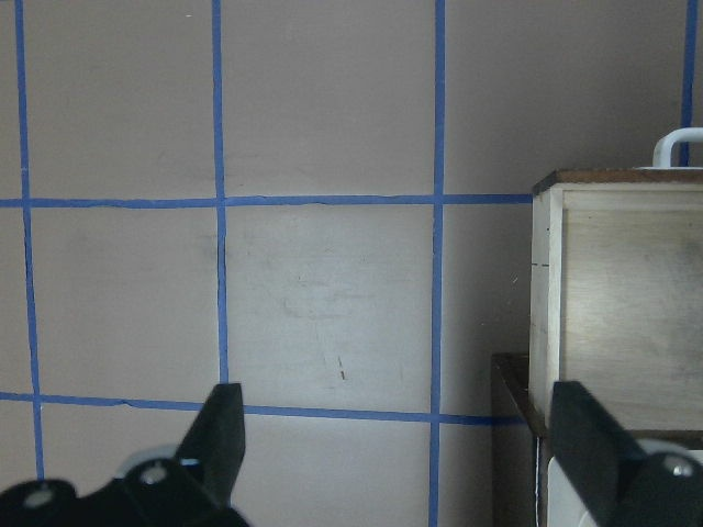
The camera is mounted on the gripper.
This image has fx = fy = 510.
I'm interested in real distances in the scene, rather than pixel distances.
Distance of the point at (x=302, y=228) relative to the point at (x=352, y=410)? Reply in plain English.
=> The point at (x=352, y=410) and the point at (x=302, y=228) are 20.8 cm apart.
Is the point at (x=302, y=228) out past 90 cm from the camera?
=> No.
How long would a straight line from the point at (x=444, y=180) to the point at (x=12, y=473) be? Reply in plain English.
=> The distance from the point at (x=444, y=180) to the point at (x=12, y=473) is 63.2 cm.
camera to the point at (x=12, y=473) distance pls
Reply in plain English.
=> The point at (x=12, y=473) appears at a camera distance of 63.3 cm.
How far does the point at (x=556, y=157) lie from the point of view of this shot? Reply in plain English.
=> Along the camera's viewing axis, the point at (x=556, y=157) is 52.0 cm out.
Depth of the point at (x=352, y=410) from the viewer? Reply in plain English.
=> The point at (x=352, y=410) has a depth from the camera of 56.9 cm.
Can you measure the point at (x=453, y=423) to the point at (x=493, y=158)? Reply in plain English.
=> Between the point at (x=453, y=423) and the point at (x=493, y=158), the distance is 28.5 cm.
